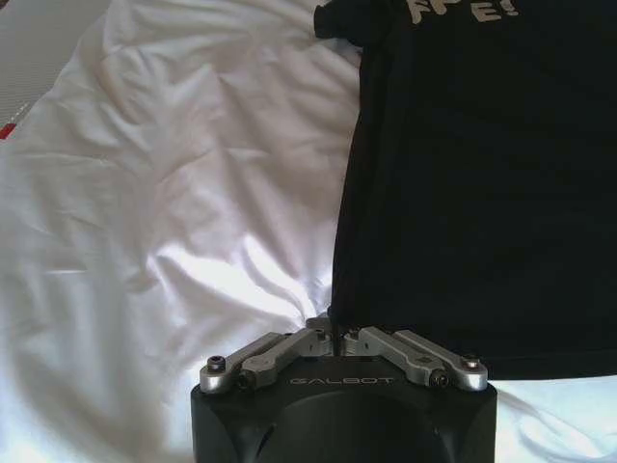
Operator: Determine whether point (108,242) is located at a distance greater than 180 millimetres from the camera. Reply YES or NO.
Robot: YES.
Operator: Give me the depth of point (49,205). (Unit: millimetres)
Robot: 304
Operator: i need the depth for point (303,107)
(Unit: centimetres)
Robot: 37.7
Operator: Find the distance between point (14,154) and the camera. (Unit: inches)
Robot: 13.2
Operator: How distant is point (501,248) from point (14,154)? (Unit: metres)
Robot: 0.420
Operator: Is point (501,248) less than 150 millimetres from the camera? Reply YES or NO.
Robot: NO.
